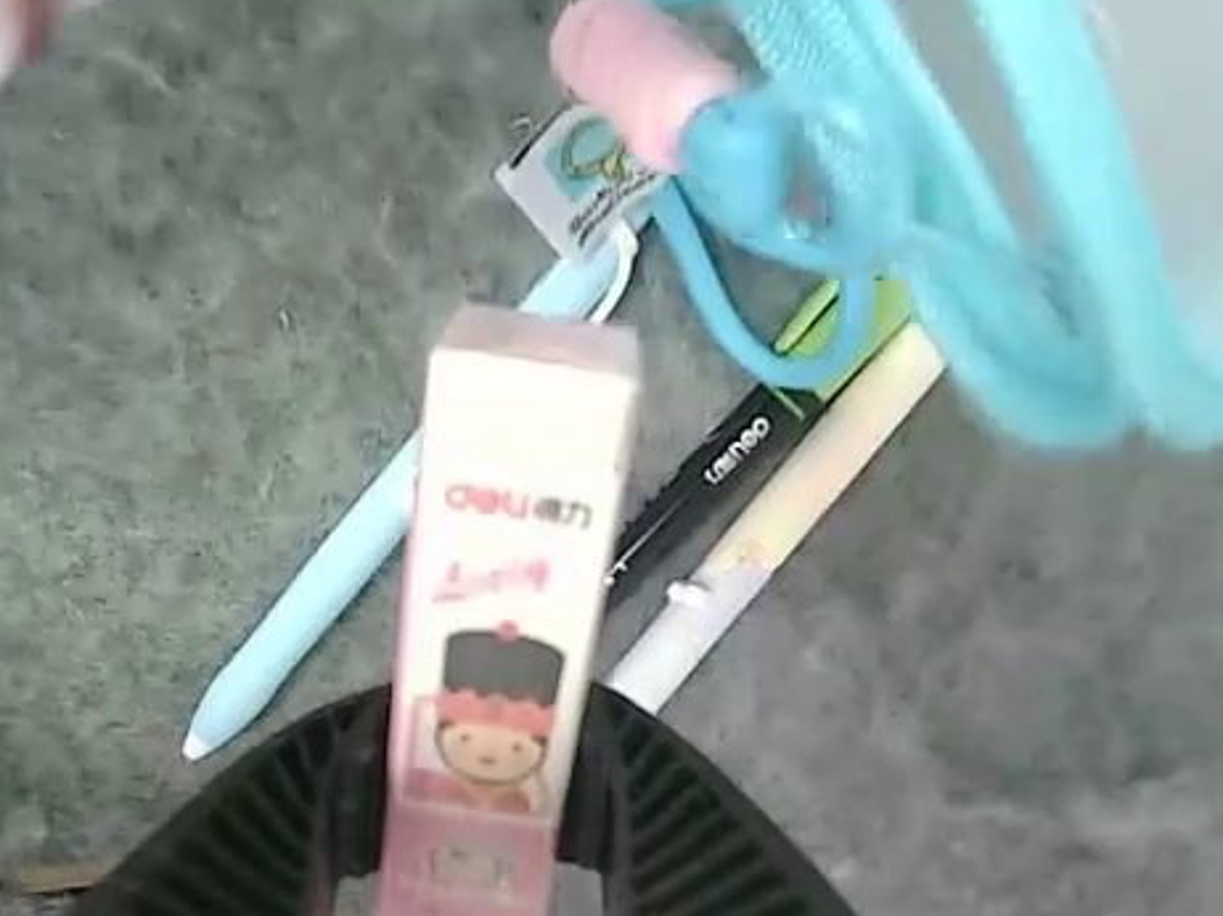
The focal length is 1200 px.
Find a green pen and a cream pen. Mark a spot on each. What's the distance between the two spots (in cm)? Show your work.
Green pen: at (819, 366), depth ≈ 23.0 cm
Cream pen: at (819, 499), depth ≈ 23.8 cm
Difference in the image plane ≈ 2.5 cm
Depth difference = 23.8 − 23.0 = 0.8 cm
Straight-line distance = √(difference in the image plane² + depth difference²) = √(2.5² + 0.8²) = 2.6 cm
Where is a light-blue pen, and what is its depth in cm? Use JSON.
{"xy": [345, 575], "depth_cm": 23.5}
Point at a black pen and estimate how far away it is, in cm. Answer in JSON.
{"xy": [692, 504], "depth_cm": 24.1}
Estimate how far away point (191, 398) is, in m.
0.231
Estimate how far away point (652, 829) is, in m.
0.109
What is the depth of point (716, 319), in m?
0.228
